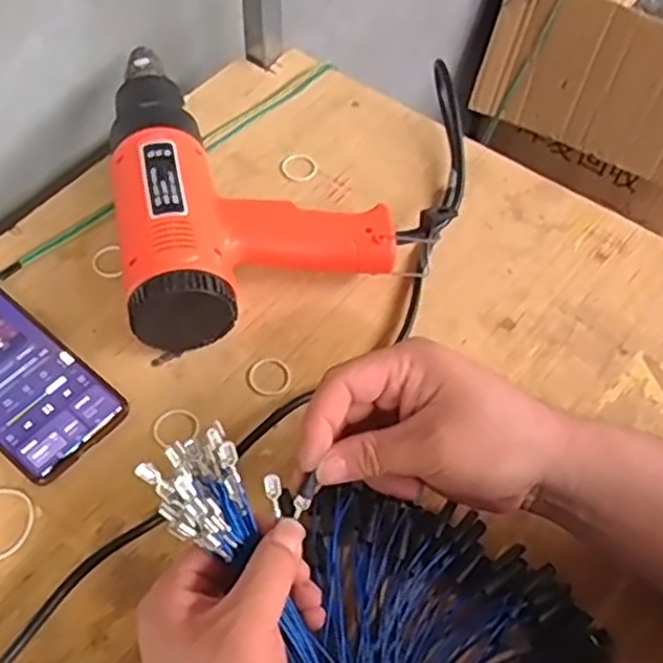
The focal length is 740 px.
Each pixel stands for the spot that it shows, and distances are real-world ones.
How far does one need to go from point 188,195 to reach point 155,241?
50 millimetres

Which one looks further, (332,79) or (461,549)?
(332,79)

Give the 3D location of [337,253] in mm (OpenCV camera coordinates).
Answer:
(4, -53, 528)

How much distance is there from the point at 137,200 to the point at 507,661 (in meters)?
0.370

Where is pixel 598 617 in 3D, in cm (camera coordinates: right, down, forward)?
(15.0, 16.1, 41.2)

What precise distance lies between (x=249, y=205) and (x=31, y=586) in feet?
0.951

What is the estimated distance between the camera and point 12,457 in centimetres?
46.3

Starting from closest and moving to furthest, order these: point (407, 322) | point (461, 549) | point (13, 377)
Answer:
point (461, 549)
point (13, 377)
point (407, 322)

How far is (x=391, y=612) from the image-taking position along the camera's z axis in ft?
1.351

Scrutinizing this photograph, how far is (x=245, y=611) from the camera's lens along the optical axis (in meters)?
0.323

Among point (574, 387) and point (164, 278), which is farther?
point (574, 387)

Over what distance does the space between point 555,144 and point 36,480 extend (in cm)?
113.2

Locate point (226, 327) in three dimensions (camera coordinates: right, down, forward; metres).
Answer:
(-0.070, -0.002, 0.498)

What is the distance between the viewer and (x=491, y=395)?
37.5 cm

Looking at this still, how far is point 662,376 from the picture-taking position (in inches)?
20.47

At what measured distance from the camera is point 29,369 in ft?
1.629

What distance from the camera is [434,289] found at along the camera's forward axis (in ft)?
1.804

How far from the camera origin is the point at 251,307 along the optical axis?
0.542 metres

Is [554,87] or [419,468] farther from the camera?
[554,87]

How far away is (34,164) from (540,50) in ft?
3.022

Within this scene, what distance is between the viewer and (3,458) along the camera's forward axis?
0.464 metres

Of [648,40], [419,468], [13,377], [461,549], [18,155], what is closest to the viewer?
[419,468]

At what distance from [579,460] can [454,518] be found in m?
0.097
